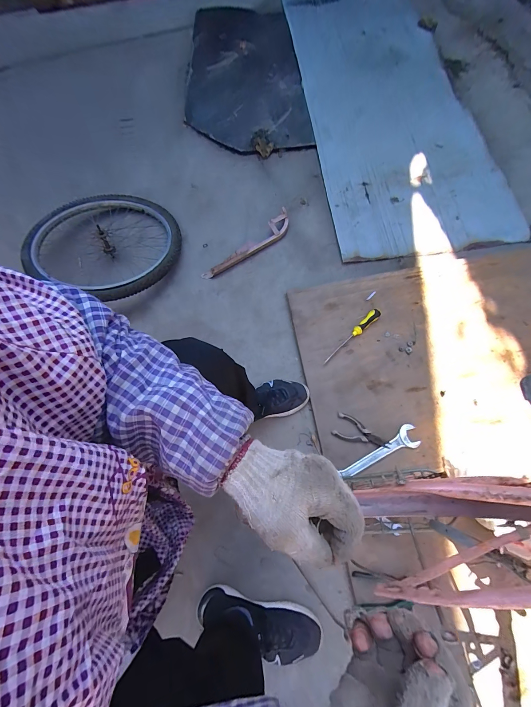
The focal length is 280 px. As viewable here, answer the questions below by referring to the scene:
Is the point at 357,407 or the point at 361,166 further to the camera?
the point at 361,166

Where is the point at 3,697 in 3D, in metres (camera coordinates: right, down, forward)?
(-0.110, 0.144, 0.117)

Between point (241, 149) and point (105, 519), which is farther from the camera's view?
point (241, 149)

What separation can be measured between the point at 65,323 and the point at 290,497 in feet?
0.80

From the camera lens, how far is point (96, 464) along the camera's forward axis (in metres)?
0.21

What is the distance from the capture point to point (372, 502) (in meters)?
0.66

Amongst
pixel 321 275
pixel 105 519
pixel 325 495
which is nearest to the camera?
pixel 105 519

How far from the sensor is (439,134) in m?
1.18

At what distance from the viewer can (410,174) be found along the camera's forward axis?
3.650 ft

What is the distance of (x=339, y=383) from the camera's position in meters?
0.83

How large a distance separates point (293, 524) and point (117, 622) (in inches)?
6.64

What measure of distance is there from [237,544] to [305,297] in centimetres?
73.1

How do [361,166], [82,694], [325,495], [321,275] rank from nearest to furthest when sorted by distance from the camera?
[82,694] → [325,495] → [321,275] → [361,166]

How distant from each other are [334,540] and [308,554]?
30 mm

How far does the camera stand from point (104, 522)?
0.709 feet

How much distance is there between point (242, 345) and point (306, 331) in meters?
0.21

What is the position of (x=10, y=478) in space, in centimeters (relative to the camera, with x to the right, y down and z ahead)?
(-14.4, 7.1, 15.8)

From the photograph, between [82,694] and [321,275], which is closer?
[82,694]

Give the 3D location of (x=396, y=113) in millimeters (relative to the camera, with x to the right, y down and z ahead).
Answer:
(589, -1077, 1259)

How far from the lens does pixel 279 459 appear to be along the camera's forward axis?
27.5cm

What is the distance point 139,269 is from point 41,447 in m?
0.95

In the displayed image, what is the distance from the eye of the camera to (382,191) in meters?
1.08

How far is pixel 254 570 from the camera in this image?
693mm
